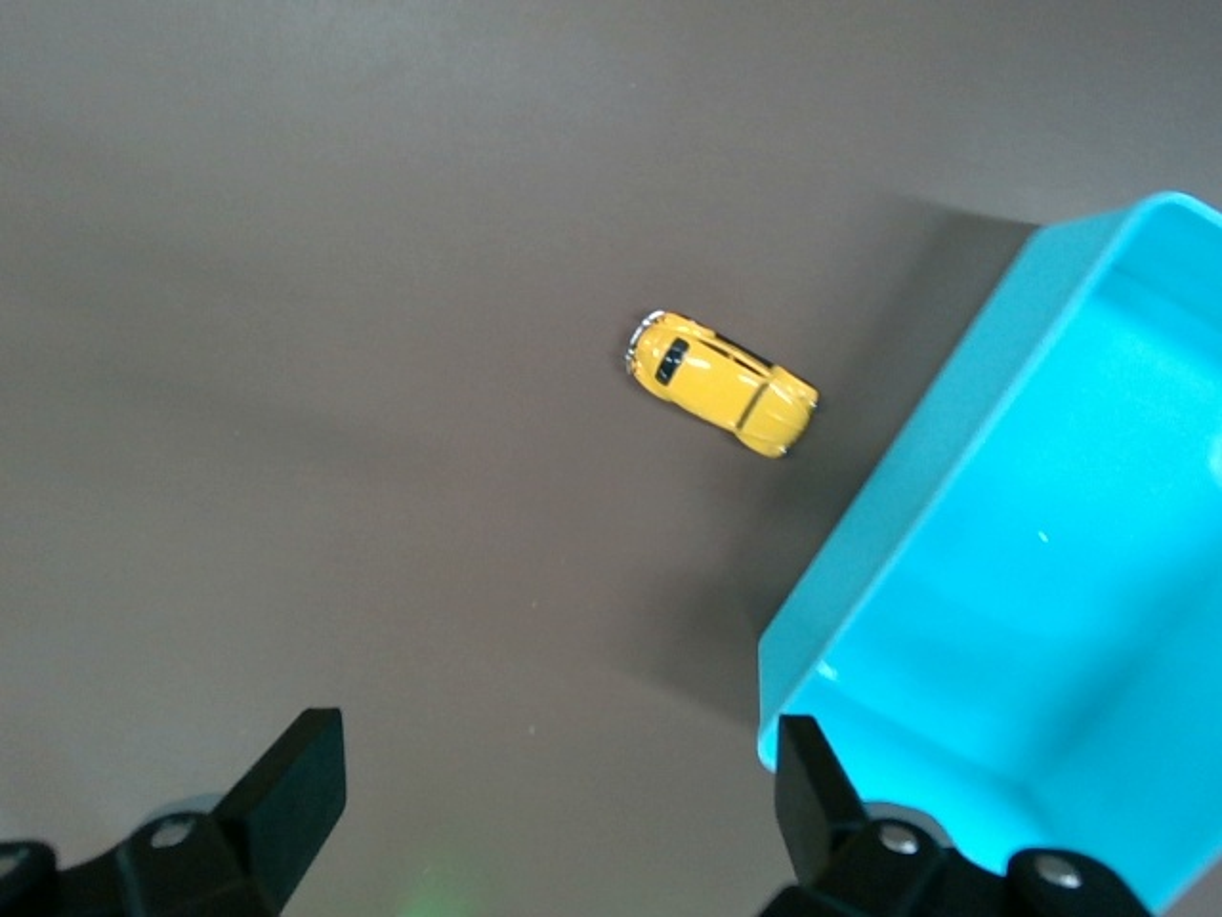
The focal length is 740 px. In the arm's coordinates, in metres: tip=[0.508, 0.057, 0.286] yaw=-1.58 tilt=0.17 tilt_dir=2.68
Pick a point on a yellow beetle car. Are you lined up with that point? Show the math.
Yellow beetle car: at (684, 363)
Where the gripper would land: (627, 434)
Error right in the image ≈ 0.032 m
Error up in the image ≈ 0.046 m
Image right, in the arm's axes = (cos(yaw), sin(yaw)) = (cos(-1.58), sin(-1.58)) = (-0.009, -1.000)
Image up, in the arm's axes = (-sin(yaw), cos(yaw)) = (1.000, -0.009)
Move = error right · image right + error up · image up = 0.032 · (-0.009, -1.000) + 0.046 · (1.000, -0.009) = (0.046, -0.032) m
Target = tip + move = (0.508, 0.057) + (0.046, -0.032) = (0.554, 0.025) m
Distance to move = √(0.046² + (-0.032)²) = 0.056 m
Lined up (within 0.02 m)? 0.056 ≥ 0.02, so no
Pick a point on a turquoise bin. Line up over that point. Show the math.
Turquoise bin: at (999, 635)
Where the gripper would land: (627, 434)
Error right in the image ≈ 0.229 m
Error up in the image ≈ -0.127 m
Image right, in the arm's axes = (cos(yaw), sin(yaw)) = (cos(-1.58), sin(-1.58)) = (-0.009, -1.000)
Image up, in the arm's axes = (-sin(yaw), cos(yaw)) = (1.000, -0.009)
Move = error right · image right + error up · image up = 0.229 · (-0.009, -1.000) + (-0.127) · (1.000, -0.009) = (-0.129, -0.228) m
Target = tip + move = (0.508, 0.057) + (-0.129, -0.228) = (0.379, -0.171) m
Distance to move = √((-0.129)² + (-0.228)²) = 0.262 m
Already lined up (within 0.02 m)? 0.262 ≥ 0.02, so no
